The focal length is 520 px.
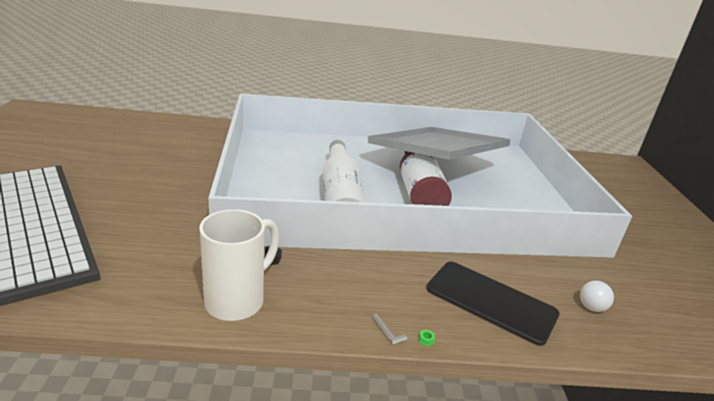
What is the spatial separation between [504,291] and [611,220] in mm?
212

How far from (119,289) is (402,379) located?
0.943 metres

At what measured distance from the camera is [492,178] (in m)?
0.974

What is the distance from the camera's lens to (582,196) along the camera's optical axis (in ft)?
2.869

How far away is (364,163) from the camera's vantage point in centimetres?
97.2

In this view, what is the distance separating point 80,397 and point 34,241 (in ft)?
2.503

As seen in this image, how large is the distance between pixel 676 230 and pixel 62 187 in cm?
99.4

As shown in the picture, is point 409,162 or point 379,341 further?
point 409,162

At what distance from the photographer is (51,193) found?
75.0cm

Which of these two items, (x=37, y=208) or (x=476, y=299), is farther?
(x=37, y=208)

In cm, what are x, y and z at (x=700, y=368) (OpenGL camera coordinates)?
(40.4, -19.8, -60.9)

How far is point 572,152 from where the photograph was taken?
1.133 metres

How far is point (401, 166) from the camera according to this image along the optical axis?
0.903 meters

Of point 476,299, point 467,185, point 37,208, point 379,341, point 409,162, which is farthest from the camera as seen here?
point 467,185

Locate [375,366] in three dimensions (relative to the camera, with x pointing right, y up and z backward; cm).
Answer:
(2.1, -18.6, -57.9)

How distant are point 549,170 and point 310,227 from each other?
52.0 centimetres

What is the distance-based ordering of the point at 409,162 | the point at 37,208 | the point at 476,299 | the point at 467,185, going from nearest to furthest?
the point at 476,299 < the point at 37,208 < the point at 409,162 < the point at 467,185

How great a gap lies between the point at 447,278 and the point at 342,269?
0.141 meters

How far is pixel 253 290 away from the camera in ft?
1.929

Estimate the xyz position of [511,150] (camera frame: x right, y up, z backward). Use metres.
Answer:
(0.326, 0.105, -1.097)

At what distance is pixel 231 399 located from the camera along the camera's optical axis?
50.33 inches

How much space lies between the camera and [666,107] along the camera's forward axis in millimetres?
1078
